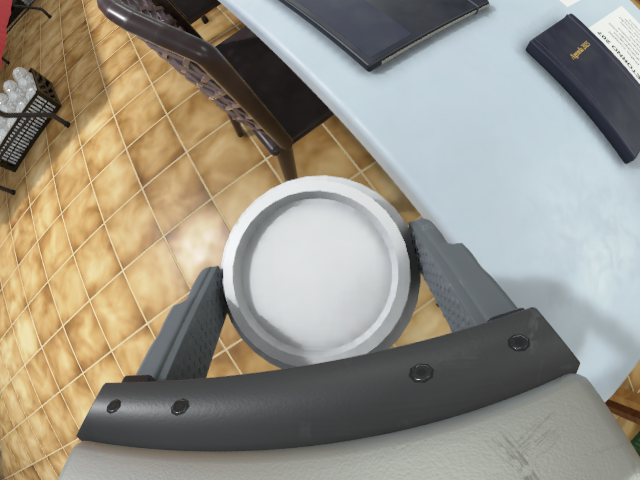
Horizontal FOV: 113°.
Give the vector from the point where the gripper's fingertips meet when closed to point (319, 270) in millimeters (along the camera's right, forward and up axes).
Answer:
(2, -15, -2)

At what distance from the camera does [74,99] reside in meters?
1.372

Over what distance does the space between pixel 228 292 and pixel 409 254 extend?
0.081m

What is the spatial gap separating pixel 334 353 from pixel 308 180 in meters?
0.080

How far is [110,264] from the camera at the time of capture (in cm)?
116.4

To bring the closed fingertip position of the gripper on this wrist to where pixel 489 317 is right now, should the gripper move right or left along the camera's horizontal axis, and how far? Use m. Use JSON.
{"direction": "right", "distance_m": 0.048}

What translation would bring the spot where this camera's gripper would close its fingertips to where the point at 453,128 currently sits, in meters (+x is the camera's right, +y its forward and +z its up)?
(0.150, 0.173, 0.134)

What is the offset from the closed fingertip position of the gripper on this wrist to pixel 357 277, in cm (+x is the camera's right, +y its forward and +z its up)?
(1.8, -1.7, -0.5)

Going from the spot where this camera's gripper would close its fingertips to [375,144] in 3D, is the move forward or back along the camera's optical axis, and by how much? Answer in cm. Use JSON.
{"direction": "forward", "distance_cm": 18.3}

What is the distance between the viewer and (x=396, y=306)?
0.416 feet

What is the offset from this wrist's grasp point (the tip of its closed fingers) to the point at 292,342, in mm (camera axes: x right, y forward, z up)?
(-10, -19, -33)

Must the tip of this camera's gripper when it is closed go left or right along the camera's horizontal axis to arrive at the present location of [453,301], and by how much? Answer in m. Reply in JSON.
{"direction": "right", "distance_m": 0.044}

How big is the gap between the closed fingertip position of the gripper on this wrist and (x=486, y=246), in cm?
22.8

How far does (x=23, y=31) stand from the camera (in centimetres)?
174.5

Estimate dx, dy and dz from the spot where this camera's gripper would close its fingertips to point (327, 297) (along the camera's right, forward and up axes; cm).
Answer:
(0.5, -1.7, -1.4)

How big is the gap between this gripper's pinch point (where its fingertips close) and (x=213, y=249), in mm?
1036

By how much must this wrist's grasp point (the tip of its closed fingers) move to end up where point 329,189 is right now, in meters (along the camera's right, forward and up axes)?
(0.006, -0.015, 0.032)

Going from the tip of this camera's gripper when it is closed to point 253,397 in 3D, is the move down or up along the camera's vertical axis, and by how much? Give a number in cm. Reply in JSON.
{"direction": "down", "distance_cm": 2.1}

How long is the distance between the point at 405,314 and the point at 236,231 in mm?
83

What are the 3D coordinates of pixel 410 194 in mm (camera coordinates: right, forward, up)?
(96, 334, 48)
